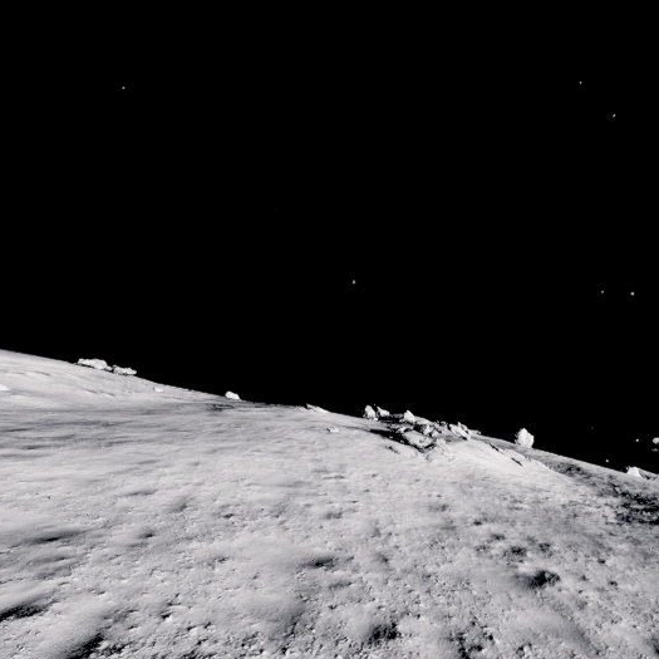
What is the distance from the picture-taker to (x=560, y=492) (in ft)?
55.0

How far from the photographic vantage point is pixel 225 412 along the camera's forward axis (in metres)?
19.8

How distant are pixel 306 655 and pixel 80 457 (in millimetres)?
8288

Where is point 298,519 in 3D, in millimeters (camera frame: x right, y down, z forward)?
(-673, 4120, 8369)

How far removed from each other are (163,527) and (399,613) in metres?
4.24

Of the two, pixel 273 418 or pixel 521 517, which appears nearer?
pixel 521 517

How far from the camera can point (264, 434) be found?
15135 mm

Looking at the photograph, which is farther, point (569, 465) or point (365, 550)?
point (569, 465)

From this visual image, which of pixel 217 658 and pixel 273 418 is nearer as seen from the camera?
pixel 217 658

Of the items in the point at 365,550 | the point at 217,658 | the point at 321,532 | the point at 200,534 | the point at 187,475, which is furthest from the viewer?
the point at 187,475

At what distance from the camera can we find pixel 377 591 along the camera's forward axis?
19.0ft

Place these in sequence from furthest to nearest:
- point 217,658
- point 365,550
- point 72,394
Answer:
point 72,394 → point 365,550 → point 217,658

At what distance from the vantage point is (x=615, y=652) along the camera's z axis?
5089mm

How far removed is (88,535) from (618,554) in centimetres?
1161

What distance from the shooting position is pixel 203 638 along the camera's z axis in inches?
166

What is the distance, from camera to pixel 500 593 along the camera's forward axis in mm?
6354

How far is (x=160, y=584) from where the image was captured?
5.13 metres

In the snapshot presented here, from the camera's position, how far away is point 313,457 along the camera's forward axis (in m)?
13.3

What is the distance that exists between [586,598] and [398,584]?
3481 mm

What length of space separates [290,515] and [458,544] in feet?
12.2

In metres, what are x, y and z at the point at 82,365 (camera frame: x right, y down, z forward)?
(-16.79, 2.68, 27.41)

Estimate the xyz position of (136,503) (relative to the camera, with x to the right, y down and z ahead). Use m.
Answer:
(-3.82, 3.50, 7.78)

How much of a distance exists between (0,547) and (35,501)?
186 centimetres
